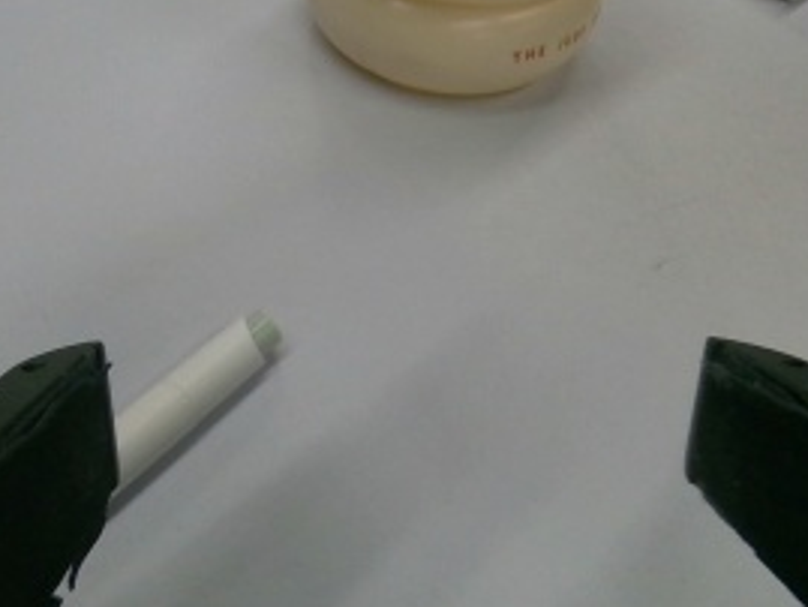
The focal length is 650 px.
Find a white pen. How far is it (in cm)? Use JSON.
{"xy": [163, 416], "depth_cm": 14.3}
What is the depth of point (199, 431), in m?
0.15
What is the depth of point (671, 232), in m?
0.19
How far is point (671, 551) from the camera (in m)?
0.14
